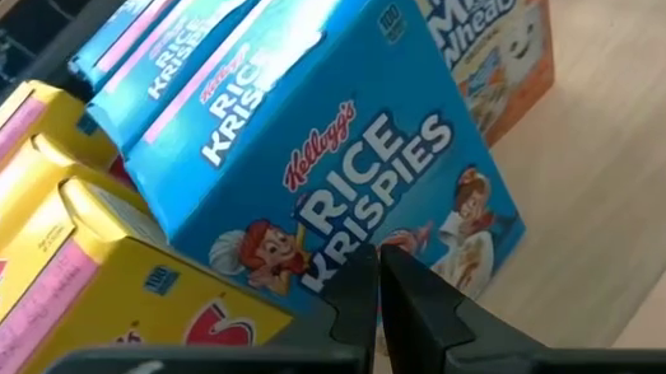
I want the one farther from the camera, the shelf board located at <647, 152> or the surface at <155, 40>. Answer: shelf board located at <647, 152>
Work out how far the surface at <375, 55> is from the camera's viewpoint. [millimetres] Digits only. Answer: 89
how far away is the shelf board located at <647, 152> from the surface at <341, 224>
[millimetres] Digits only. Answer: 136
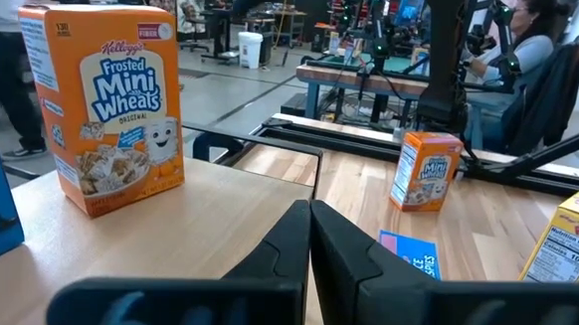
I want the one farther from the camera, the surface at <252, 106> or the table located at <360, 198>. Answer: surface at <252, 106>
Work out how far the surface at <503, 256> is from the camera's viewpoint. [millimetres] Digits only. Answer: 447
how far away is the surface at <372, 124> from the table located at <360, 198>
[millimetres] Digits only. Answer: 2469
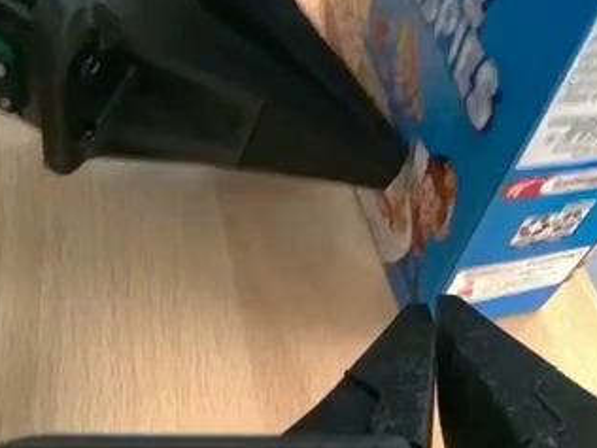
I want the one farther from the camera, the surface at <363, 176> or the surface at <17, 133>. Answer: surface at <17, 133>
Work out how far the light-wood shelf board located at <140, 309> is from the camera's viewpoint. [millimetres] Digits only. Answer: 167
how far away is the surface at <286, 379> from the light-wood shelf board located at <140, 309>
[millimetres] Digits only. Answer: 43
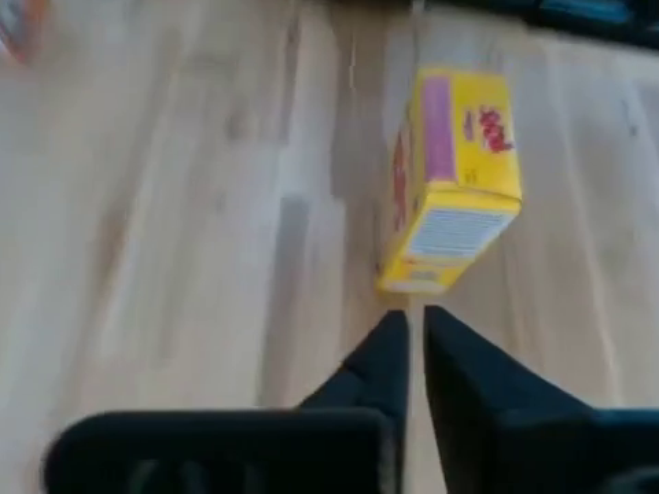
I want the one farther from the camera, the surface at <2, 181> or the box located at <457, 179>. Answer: surface at <2, 181>
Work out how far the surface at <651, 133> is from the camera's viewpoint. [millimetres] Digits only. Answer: 364
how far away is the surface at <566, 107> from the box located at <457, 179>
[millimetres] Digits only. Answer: 263
